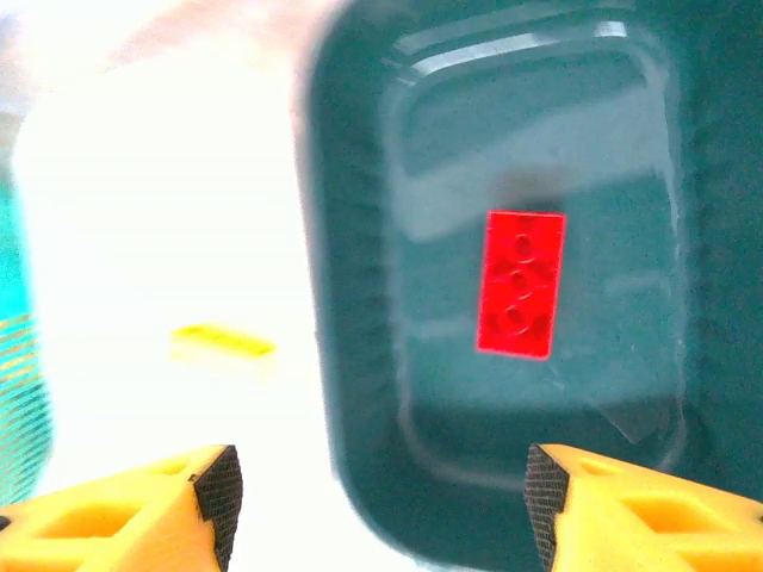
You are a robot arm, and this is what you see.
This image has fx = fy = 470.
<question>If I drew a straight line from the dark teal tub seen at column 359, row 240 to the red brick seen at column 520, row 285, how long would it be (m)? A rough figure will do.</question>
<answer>0.08m</answer>
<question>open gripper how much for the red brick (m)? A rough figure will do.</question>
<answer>0.03m</answer>
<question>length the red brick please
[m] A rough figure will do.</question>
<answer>0.07m</answer>
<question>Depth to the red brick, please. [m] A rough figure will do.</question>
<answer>0.21m</answer>
